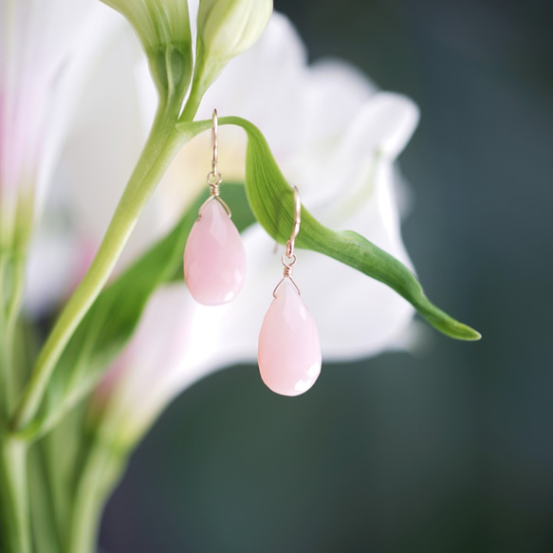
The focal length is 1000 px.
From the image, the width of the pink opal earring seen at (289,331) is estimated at 0.9 centimeters.
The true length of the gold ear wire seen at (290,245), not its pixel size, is 1.8 centimeters.
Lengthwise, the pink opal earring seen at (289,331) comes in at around 3.1 centimeters.
